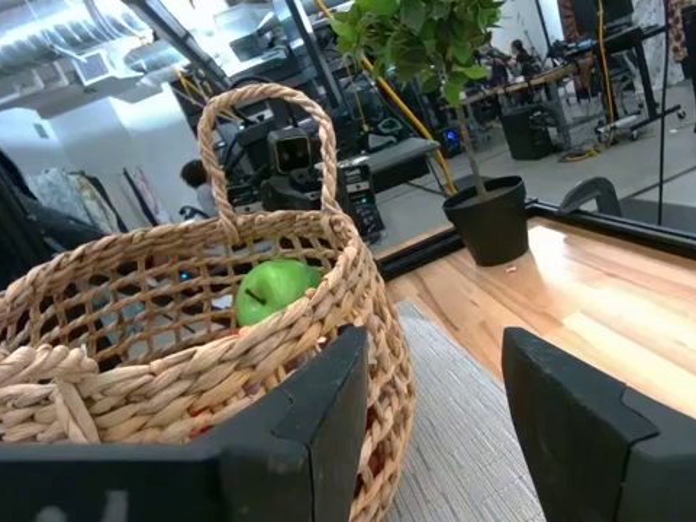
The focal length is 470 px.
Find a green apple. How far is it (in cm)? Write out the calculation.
Position in the image: (279, 280)
Opposite edges: (236, 310), (305, 264)
Apparent size = sqrt((305 - 236)^2 + (310 - 264)^2) = 83 px
Actual size ≈ 6.9 cm
Distance from the camera = focal length * actual size / apparent size = 470 * 6.9 / 83 = 39.1 cm
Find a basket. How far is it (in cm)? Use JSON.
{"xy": [79, 360], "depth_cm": 16.9}
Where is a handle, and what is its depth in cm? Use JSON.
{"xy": [253, 93], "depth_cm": 38.4}
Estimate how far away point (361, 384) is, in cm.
9.3
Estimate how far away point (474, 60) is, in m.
0.611
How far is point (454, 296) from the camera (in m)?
0.620
